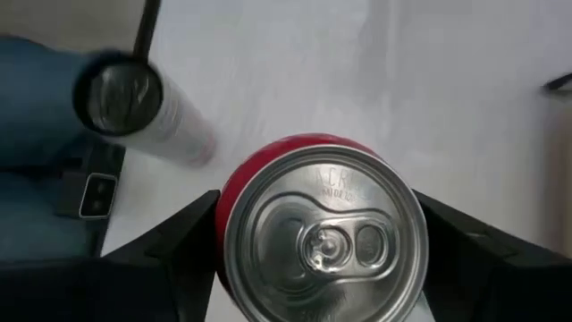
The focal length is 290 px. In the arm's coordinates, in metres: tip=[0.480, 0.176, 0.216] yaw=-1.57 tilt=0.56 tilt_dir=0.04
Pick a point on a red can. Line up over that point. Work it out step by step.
Red can: at (322, 237)
Going straight down, the gripper lands at: (314, 211)
Offset right in the picture ≈ 0.000 m
Offset up in the picture ≈ -0.008 m
Picture right, in the arm's axes = (cos(yaw), sin(yaw)) = (cos(-1.57), sin(-1.57)) = (0.001, -1.000)
Picture up, in the arm's axes = (-sin(yaw), cos(yaw)) = (1.000, 0.001)
Move = offset right · picture right + offset up · picture up = 0.000 · (0.001, -1.000) + (-0.008) · (1.000, 0.001) = (-0.008, 0.000) m
New position = tip + move = (0.480, 0.176) + (-0.008, 0.000) = (0.472, 0.176) m
Length of the move = √((-0.008)² + 0.000²) = 0.008 m
Lined up already (within 0.02 m)? 0.008 < 0.02, so yes
